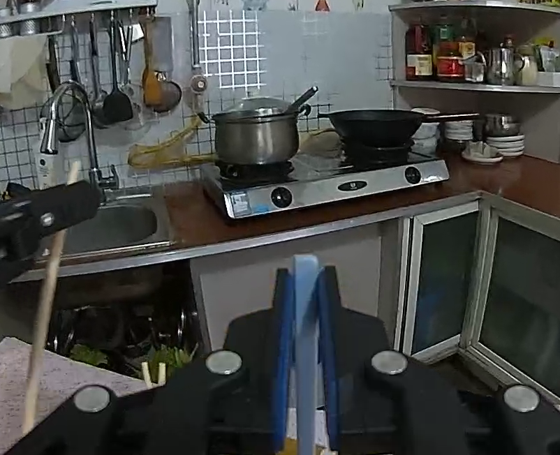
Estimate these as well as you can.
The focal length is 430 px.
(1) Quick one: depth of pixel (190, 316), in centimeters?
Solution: 123.5 cm
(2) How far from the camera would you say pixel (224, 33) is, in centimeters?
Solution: 138.7 cm
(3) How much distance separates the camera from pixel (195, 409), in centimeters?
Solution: 7.0 cm
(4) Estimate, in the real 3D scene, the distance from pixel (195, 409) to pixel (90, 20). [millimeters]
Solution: 1408 mm
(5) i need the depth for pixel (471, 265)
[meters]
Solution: 1.383 m
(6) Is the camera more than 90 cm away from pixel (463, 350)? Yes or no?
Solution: yes
